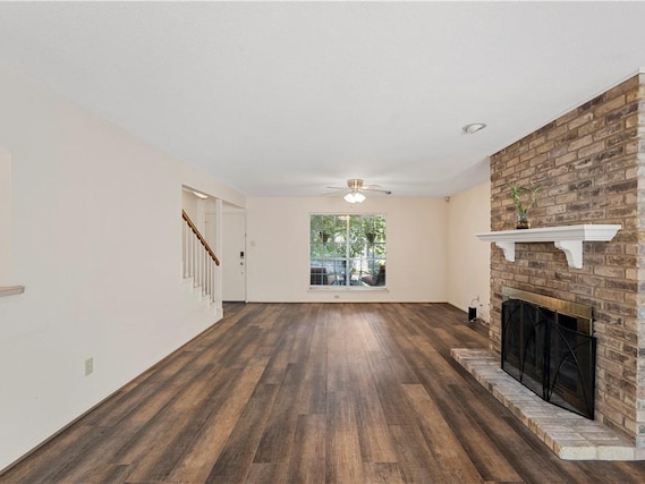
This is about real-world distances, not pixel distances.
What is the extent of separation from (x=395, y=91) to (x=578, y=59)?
101 cm

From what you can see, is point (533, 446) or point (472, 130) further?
point (472, 130)

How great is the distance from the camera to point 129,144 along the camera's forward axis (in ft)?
10.2

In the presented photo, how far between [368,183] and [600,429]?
403 centimetres

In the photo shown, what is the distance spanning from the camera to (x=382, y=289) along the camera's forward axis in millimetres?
7091

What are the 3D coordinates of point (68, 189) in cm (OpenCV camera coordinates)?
(-185, -38, 242)

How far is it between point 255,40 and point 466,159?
296 cm

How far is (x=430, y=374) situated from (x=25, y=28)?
12.4ft

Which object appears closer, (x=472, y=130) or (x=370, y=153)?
(x=472, y=130)

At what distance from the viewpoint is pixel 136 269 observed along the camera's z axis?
322 cm

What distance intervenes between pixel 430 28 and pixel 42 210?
260cm

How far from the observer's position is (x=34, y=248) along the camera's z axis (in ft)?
7.12

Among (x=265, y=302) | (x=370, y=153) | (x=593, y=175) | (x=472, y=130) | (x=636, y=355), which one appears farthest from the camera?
(x=265, y=302)

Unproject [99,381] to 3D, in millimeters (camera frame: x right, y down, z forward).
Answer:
(-1814, 1135, 2695)

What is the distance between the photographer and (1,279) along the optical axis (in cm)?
202

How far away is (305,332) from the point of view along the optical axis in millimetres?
4801

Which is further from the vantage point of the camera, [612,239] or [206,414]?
[206,414]

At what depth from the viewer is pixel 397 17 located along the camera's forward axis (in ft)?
4.67

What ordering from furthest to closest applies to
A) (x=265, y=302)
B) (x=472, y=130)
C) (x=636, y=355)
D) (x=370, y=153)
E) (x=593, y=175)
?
(x=265, y=302) → (x=370, y=153) → (x=472, y=130) → (x=593, y=175) → (x=636, y=355)

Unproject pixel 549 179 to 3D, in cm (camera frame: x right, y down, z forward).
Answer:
(193, -53, 268)

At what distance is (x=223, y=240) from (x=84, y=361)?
476cm

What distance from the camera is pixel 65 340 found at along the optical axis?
7.79ft

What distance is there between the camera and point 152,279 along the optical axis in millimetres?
3488
